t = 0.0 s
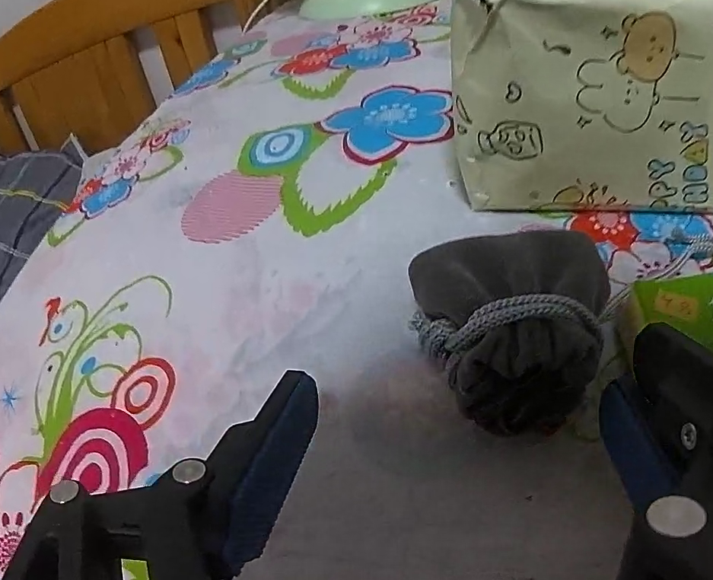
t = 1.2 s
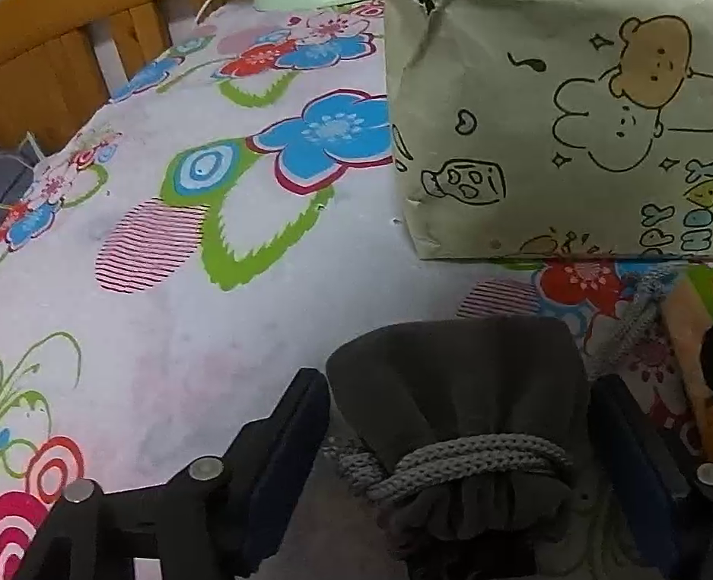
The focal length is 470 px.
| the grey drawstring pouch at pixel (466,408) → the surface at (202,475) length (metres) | 0.051 |
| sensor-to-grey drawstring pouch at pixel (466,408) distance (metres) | 0.086 |
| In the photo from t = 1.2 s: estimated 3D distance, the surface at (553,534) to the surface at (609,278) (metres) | 0.095 |
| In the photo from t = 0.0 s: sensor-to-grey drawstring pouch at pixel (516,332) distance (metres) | 0.104 |
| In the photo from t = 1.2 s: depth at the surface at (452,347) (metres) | 0.097 |
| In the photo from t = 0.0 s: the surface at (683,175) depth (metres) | 0.144 |
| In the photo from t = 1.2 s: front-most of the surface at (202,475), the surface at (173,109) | surface at (202,475) |
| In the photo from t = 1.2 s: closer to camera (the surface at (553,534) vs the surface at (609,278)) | surface at (553,534) |
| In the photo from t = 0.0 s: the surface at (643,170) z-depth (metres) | 0.147 |
